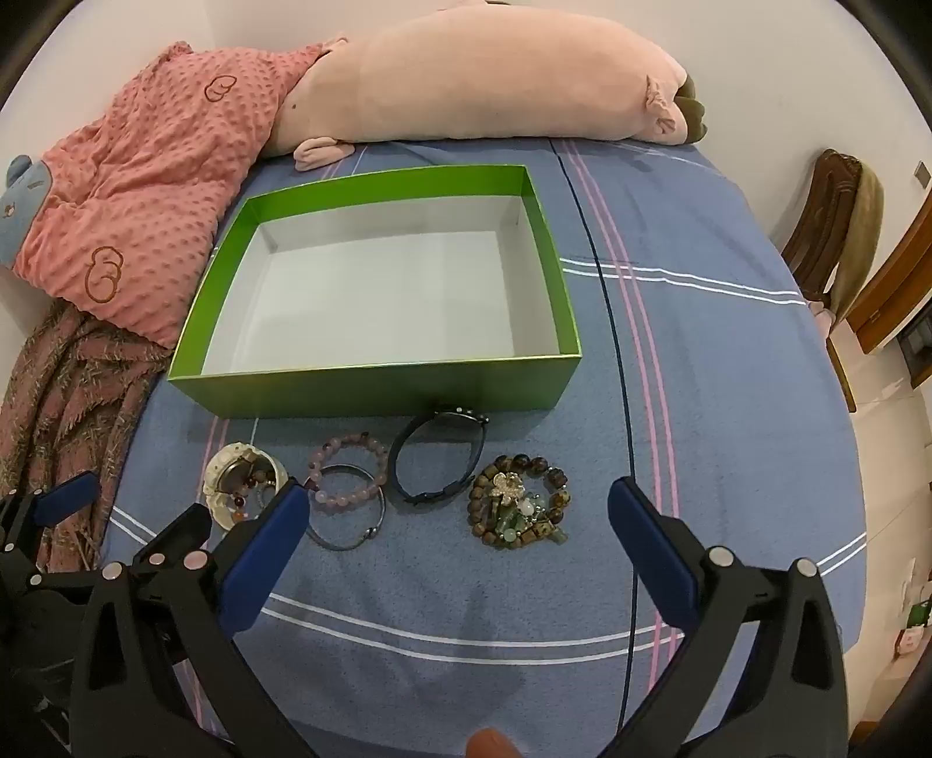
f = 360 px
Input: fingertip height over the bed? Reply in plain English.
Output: To bring its tips level with the bed, the hand must descend 10.3 centimeters.
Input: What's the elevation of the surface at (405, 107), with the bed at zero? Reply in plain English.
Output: The surface at (405, 107) is 6.9 centimeters above the bed.
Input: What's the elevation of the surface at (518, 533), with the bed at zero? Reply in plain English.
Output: The surface at (518, 533) is 1.7 centimeters above the bed.
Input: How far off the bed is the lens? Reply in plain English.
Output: The camera is 23.5 centimeters above the bed.
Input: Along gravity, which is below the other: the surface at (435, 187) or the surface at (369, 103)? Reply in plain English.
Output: The one that's lower is the surface at (435, 187).
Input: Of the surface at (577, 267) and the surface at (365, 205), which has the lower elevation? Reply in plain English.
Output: Of the surface at (577, 267) and the surface at (365, 205), the surface at (577, 267) is lower.
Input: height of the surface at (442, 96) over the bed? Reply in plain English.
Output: Measured up from the bed, the surface at (442, 96) is at 8.2 centimeters.
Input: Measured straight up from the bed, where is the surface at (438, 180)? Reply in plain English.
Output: The surface at (438, 180) is 5.9 centimeters above the bed.
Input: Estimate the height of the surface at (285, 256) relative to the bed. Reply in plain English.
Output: The surface at (285, 256) is 0.0 centimeters above the bed.
